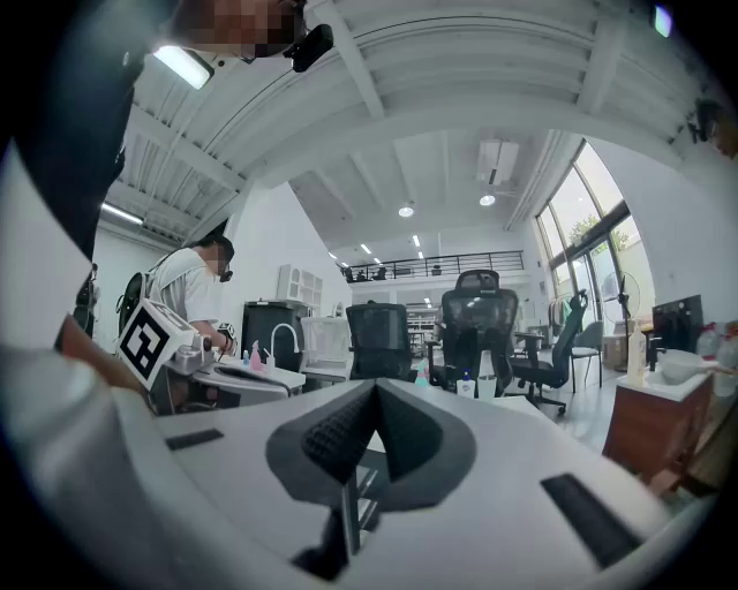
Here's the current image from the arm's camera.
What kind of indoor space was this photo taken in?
It was taken in a large, bright, white-walled workspace with a high ceiling.
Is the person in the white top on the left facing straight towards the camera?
No, that person is turned to the side and looking down.
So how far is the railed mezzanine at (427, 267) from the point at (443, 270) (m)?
0.58 m
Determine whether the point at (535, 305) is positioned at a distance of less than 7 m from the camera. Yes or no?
yes
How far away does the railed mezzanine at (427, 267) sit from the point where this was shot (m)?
6.14 m
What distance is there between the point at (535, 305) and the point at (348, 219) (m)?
7.12 m
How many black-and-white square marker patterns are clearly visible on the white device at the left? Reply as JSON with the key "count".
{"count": 1}
